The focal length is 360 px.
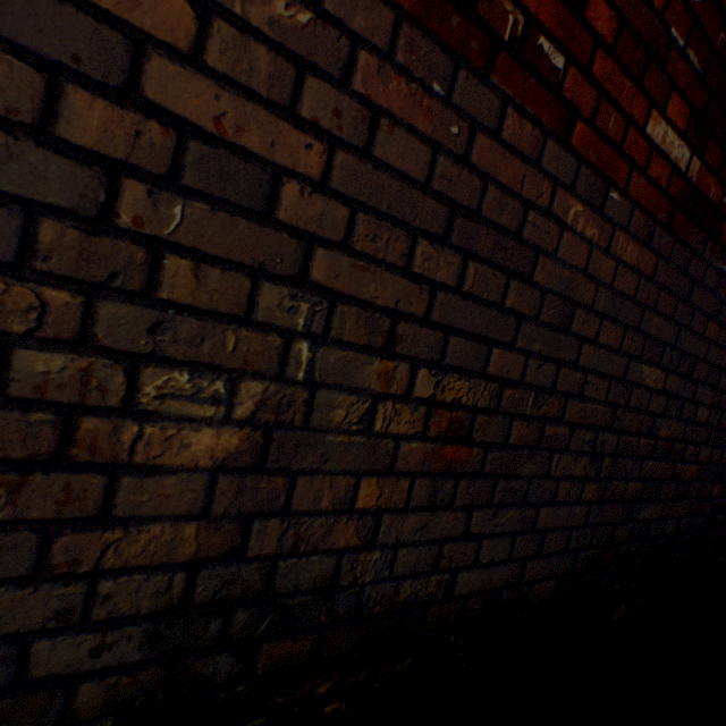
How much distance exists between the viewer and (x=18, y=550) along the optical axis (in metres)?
0.55

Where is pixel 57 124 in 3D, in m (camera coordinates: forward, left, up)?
(0.50, 0.42, 0.33)

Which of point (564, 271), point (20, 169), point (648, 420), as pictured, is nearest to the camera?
point (20, 169)

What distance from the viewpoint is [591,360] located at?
120 cm

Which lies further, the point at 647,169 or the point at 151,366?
the point at 647,169

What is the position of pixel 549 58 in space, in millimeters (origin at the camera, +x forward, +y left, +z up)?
(889, -457, 746)

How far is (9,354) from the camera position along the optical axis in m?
0.51

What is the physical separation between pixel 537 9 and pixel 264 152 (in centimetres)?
76

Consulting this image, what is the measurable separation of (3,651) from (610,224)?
1686 mm

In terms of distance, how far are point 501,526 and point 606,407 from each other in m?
0.59

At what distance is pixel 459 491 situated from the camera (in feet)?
3.27

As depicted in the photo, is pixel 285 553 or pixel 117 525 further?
pixel 285 553

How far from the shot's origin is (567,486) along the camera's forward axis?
125 cm

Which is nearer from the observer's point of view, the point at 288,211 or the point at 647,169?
the point at 288,211

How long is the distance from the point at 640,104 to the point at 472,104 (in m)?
0.67

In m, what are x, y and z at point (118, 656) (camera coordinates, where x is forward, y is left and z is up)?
(0.64, 0.43, -0.52)

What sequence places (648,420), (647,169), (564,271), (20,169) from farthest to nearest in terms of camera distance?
(648,420), (647,169), (564,271), (20,169)

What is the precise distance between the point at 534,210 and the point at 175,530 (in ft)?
3.62

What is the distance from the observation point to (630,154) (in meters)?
1.11

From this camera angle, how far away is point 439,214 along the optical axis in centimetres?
82

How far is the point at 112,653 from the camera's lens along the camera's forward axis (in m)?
0.64

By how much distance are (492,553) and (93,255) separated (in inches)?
48.3

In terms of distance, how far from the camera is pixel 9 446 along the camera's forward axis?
527 mm
